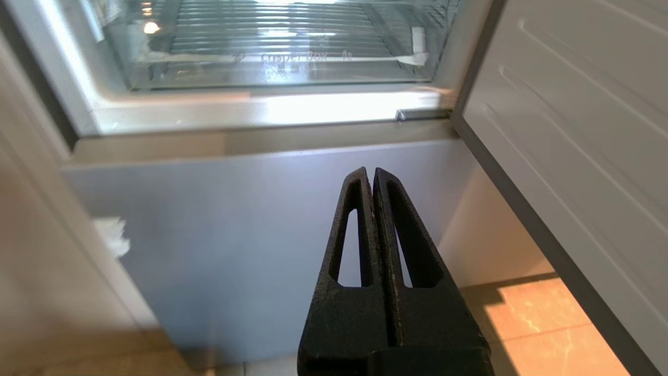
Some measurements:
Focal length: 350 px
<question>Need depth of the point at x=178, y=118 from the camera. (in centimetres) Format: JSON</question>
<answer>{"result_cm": 52.0}</answer>
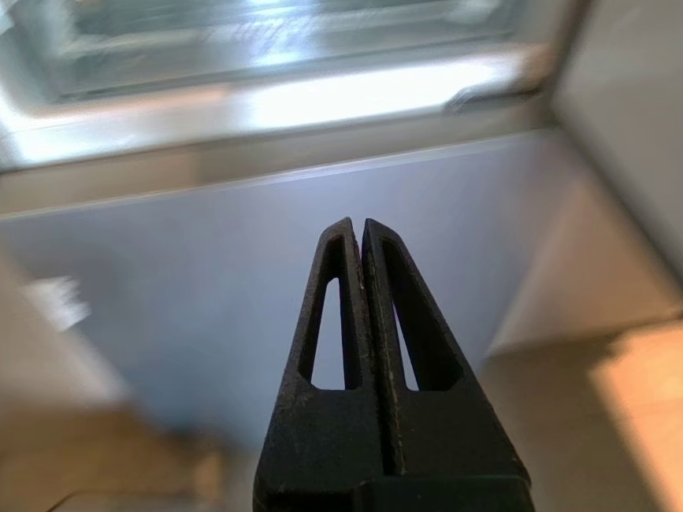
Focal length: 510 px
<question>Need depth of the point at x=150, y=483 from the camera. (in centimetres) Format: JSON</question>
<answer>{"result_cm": 106.9}</answer>
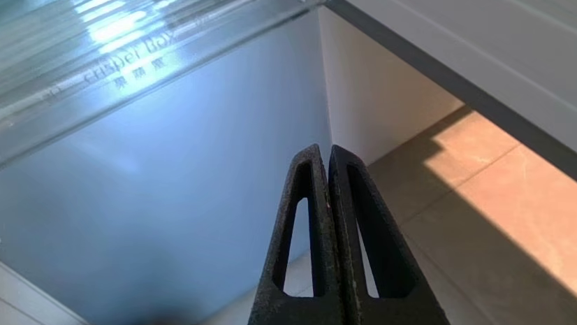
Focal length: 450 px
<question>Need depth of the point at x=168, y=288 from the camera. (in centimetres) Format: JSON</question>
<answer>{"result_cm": 99.6}</answer>
